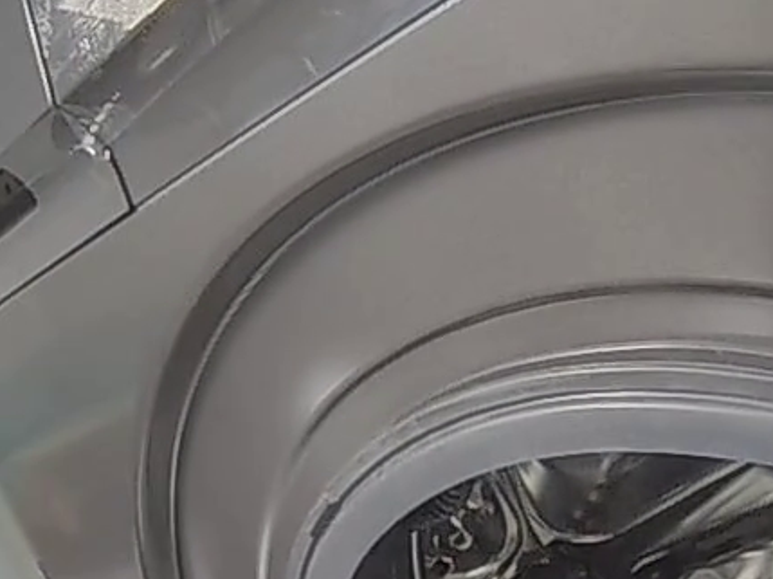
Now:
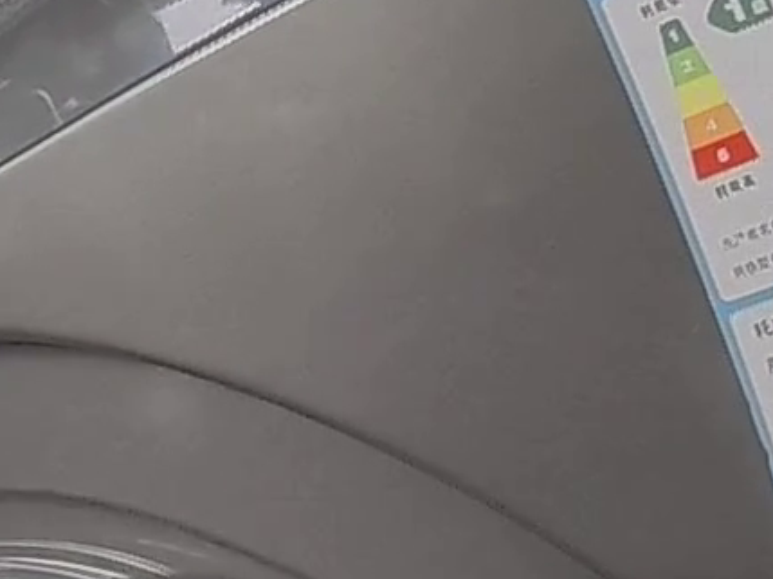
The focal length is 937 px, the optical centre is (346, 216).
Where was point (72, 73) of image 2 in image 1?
out of view
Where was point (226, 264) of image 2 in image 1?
out of view
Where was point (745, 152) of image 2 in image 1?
out of view
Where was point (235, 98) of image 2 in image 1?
out of view
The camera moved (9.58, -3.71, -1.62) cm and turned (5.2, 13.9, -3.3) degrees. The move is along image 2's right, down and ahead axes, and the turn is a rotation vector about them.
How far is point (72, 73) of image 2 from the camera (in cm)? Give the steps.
Same point in image 1: out of view, so can't triangulate
Depth ≈ 19.0 cm
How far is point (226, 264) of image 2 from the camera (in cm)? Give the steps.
Same point in image 1: out of view, so can't triangulate
Depth ≈ 18.7 cm
